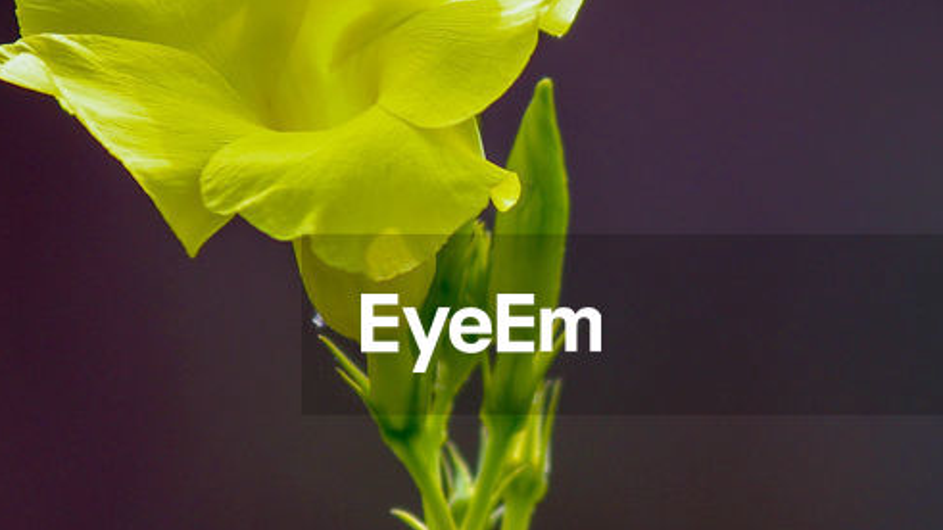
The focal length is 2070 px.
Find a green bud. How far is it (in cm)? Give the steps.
Location: (529, 250)
Endpoints: (509, 423), (548, 81)
Size in pixels = √((548 - 509)² + (423 - 81)²) = 344 px
Actual size ≈ 3.1 cm
Distance from the camera = focal length · actual size / size in pixels = 2070 · 3.1 / 344 = 18.7 cm
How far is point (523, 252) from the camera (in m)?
0.189
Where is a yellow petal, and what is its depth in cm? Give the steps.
Location: (360, 189)
Endpoints: (202, 187), (517, 191)
Size in pixels = √((517 - 202)² + (191 - 187)²) = 315 px
Actual size ≈ 2.6 cm
Distance from the camera = focal length · actual size / size in pixels = 2070 · 2.6 / 315 = 17.1 cm
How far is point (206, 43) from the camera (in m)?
0.181
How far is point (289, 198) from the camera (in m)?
0.166
